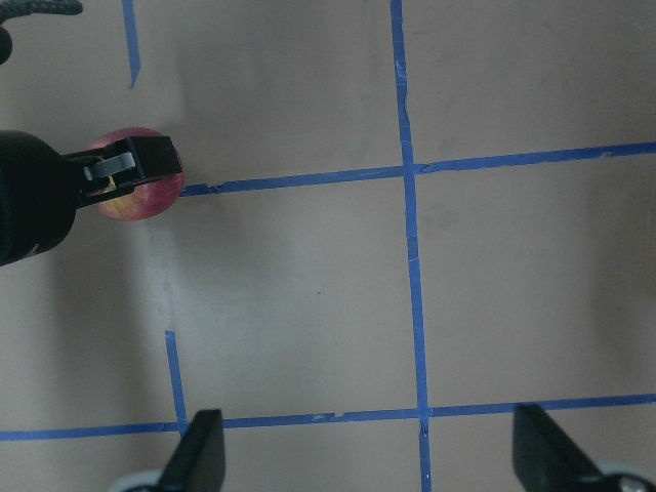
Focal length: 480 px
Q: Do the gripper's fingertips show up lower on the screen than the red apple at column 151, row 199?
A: yes
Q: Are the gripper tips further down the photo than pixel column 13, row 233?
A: yes
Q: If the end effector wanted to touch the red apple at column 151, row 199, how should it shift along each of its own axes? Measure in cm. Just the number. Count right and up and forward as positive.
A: (-15.9, +7.0, +24.0)
